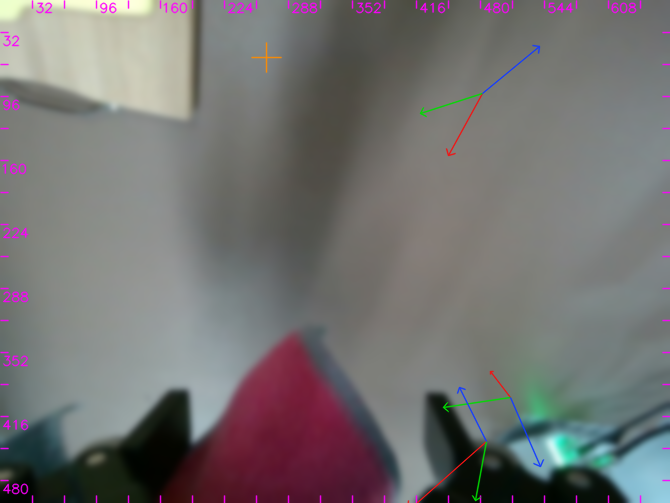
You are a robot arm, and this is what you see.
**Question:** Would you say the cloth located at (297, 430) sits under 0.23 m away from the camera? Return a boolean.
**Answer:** True

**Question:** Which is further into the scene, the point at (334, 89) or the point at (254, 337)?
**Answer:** point at (254, 337)

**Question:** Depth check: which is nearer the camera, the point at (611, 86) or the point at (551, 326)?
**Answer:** point at (611, 86)

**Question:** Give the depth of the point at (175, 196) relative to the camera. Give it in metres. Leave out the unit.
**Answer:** 0.416

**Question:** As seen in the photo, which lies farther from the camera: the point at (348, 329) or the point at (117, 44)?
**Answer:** point at (348, 329)

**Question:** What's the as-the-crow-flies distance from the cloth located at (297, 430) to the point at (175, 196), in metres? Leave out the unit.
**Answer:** 0.340

